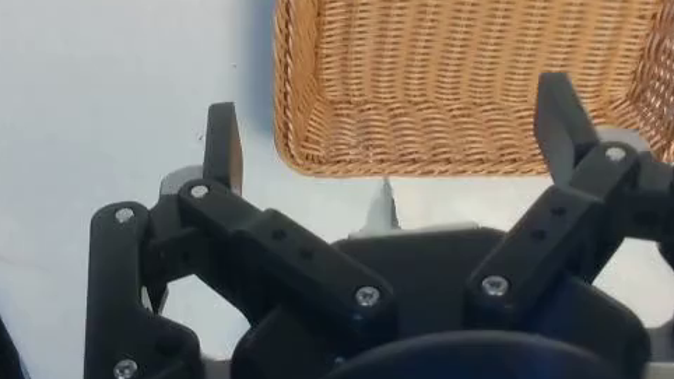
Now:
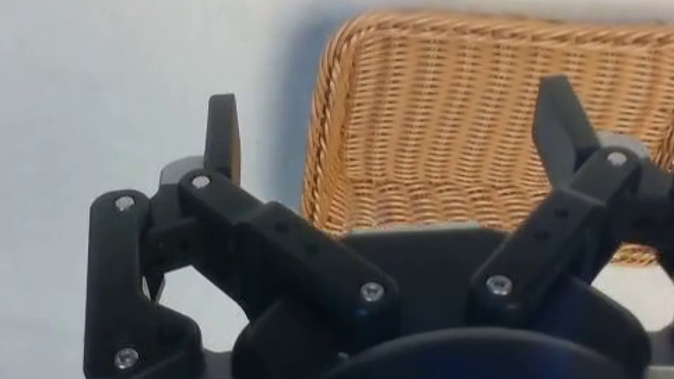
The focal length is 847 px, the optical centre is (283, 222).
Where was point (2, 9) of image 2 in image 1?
out of view
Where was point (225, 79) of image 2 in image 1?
[197, 1]
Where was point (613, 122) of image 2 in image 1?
[590, 31]
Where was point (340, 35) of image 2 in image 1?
out of view
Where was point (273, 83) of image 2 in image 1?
[244, 4]
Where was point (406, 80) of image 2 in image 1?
out of view
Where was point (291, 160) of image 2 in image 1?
[270, 83]
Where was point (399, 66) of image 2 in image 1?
out of view
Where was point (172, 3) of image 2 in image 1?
out of view
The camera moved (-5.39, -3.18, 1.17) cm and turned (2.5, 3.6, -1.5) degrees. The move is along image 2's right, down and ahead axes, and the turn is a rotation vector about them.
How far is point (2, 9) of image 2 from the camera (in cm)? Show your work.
In image 1: out of view, so can't triangulate
Depth by eye ≈ 53.9 cm
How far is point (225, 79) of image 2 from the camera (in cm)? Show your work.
In image 1: (197, 1)
Lens distortion: small
Without the rotation = (197, 1) rotated by (-2.5, -3.6, 1.5) degrees = (149, 36)
Shift in x = 149 − 225 = -76 px
Pixels from centre = 149 − 283 = -134 px
Depth = (focal length × move right − pixels from centre × move ahead) ÷ shift = (847 × (-5.39) − (-134) × 1.17) ÷ (-76) = (-4565.33 − (-156.78)) ÷ (-76) = -4408.55 ÷ (-76) = 58.0 cm
